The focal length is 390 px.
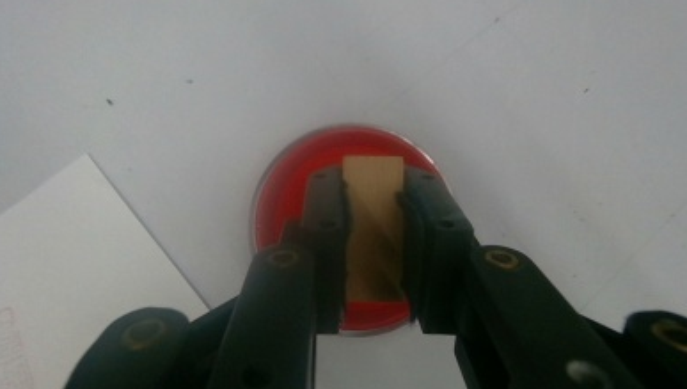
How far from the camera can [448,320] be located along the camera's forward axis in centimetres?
8.0

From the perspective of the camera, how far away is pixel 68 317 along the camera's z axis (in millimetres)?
141

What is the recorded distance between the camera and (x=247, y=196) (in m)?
0.155

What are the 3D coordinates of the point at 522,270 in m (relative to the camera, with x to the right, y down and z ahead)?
(0.032, 0.014, 0.069)

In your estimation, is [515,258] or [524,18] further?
[524,18]

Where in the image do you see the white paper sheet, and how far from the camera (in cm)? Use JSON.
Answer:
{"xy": [61, 249], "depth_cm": 14.4}

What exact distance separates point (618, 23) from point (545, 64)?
0.047 m

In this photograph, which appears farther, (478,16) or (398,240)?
(478,16)

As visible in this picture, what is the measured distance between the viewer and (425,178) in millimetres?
96

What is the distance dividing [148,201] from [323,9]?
112mm

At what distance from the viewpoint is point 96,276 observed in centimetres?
14.4

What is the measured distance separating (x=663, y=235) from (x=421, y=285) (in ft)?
0.522

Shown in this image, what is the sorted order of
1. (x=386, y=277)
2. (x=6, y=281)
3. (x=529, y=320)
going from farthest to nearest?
1. (x=6, y=281)
2. (x=386, y=277)
3. (x=529, y=320)

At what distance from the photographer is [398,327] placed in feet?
0.472

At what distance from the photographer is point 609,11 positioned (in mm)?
190

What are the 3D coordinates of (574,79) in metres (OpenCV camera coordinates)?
(0.109, -0.054, 0.181)

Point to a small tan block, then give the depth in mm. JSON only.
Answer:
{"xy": [371, 219], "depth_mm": 94}

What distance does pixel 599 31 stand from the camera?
0.615ft

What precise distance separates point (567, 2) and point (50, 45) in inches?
9.26
